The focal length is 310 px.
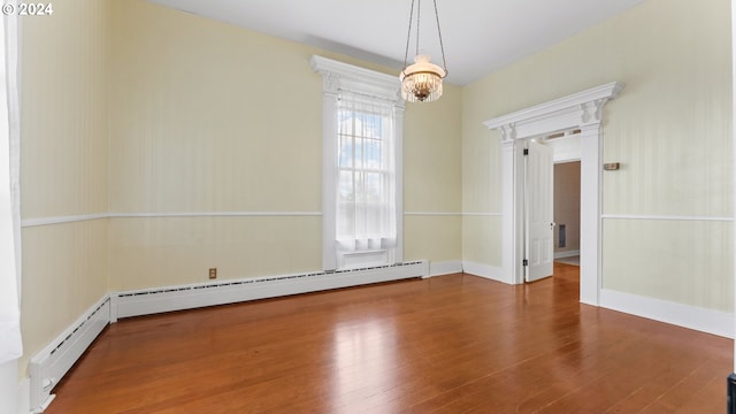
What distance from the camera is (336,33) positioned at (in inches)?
147

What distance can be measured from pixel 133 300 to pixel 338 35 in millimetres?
3627

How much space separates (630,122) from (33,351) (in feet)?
16.6

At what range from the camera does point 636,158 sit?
3.17 meters

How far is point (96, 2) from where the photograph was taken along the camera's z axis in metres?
2.64

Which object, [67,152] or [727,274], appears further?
[727,274]

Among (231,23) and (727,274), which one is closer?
(727,274)

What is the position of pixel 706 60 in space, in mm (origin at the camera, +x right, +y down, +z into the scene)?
(2981, -1290, 2738)

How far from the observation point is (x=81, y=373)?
1999mm

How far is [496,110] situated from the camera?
185 inches

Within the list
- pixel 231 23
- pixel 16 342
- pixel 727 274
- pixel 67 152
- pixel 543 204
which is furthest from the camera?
pixel 543 204

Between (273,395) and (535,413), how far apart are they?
142cm

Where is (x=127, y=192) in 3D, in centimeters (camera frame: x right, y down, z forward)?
(-235, -14, 304)

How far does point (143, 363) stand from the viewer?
83.9 inches

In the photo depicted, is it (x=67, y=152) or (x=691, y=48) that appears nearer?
(x=67, y=152)

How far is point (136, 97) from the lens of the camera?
3.07 meters

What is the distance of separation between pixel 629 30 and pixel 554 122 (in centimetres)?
109

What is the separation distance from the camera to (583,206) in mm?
3588

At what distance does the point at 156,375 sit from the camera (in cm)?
198

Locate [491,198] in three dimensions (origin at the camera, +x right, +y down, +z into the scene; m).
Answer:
(1.90, -0.13, 4.78)

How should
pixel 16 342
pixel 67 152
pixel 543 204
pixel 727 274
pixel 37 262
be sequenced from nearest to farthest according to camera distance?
pixel 16 342
pixel 37 262
pixel 67 152
pixel 727 274
pixel 543 204

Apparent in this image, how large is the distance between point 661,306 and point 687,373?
47.9 inches

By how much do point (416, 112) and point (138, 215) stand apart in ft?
12.5
